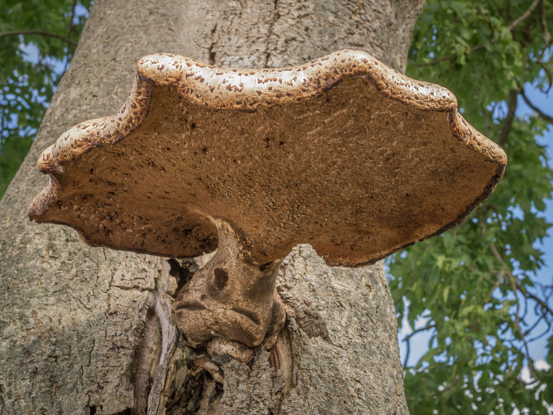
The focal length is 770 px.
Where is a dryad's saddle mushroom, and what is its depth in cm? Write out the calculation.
Position in the image: (267, 176)
Endpoints: (32, 203), (503, 153)
Size in the image = √((503 - 32)² + (203 - 153)²) = 474 px
Actual size ≈ 39.0 cm
Depth = focal length · actual size / size in the image = 770 · 39.0 / 474 = 63.4 cm
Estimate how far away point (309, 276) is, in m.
0.754
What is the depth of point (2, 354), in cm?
70.6
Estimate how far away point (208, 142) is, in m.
0.611
